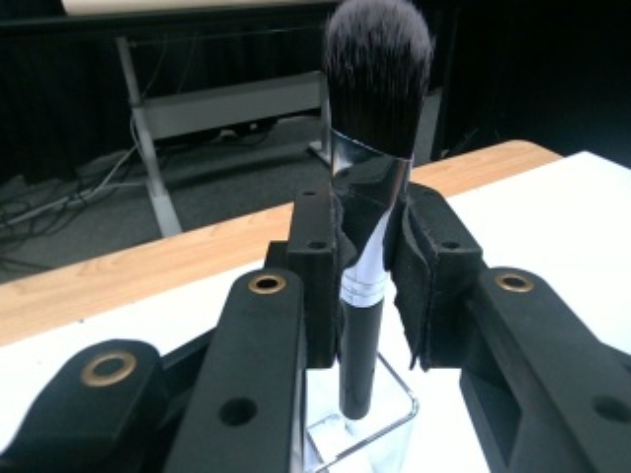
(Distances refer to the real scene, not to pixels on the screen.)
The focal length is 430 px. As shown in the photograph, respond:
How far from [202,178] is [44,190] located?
2.163 feet

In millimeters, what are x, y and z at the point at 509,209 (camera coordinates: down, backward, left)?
(-28, -443, -206)

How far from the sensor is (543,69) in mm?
1129

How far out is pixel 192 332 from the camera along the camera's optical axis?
0.31m

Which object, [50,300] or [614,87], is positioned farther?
[614,87]

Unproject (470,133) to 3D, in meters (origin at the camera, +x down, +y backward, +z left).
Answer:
(-0.354, -1.438, -0.530)

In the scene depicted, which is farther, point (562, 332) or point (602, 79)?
point (602, 79)

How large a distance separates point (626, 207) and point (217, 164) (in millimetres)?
1827

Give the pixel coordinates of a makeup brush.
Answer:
(371,198)

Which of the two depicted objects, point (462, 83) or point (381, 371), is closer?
point (381, 371)

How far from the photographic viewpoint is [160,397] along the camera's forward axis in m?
0.06

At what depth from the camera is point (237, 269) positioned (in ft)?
1.20

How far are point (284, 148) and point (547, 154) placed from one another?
5.609 feet

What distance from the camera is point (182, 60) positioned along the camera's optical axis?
1760mm

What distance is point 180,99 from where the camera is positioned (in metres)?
1.63

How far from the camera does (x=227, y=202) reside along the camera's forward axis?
5.844 feet

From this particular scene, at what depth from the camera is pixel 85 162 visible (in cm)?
191.2

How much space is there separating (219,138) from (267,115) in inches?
20.47
